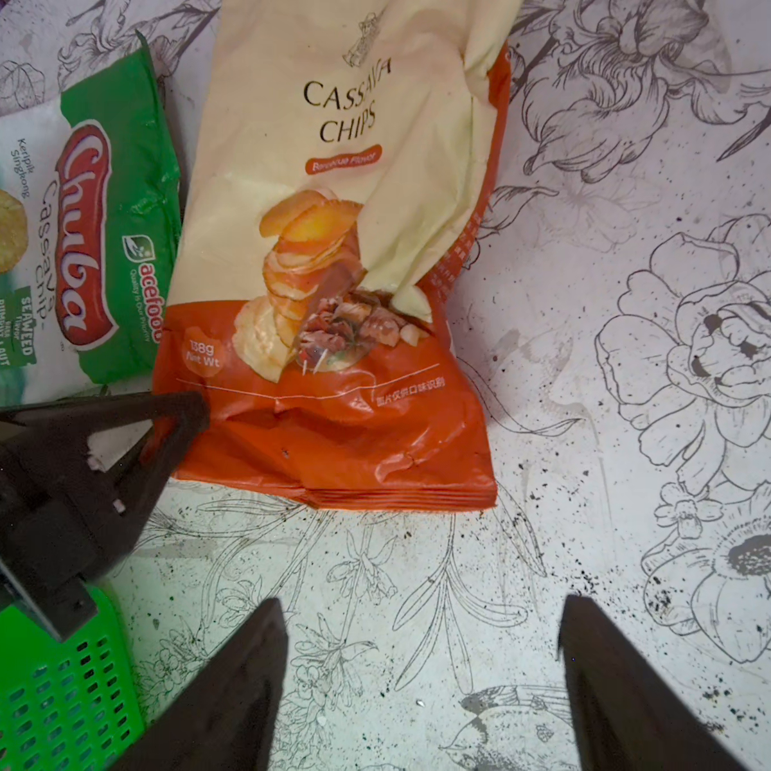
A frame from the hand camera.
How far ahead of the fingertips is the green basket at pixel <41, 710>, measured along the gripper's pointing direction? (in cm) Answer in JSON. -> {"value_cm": 6.0}
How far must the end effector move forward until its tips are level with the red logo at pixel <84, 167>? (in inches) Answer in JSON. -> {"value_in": 9.2}
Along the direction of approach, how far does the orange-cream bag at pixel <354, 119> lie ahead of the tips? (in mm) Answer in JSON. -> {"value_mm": 161}
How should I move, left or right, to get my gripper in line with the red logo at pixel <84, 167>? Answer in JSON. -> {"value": "left"}
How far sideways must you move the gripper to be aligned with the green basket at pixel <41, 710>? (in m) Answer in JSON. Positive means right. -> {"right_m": -0.194}
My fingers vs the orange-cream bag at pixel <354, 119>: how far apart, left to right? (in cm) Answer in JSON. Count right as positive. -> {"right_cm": -3.5}
